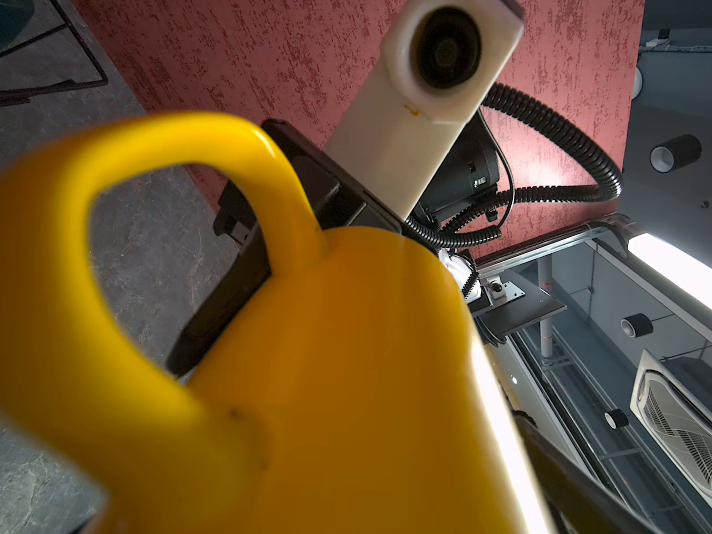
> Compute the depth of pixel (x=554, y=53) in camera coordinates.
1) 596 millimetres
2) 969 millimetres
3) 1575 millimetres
1)
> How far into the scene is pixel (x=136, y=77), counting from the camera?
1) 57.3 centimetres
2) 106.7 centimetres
1)
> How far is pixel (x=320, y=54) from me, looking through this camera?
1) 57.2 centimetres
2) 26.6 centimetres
1)
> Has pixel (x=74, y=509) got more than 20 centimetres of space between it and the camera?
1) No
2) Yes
2)
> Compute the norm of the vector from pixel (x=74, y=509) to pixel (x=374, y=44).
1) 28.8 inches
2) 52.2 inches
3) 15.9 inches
1)
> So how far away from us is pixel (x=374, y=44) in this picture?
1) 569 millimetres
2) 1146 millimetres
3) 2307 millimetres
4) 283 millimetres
1)
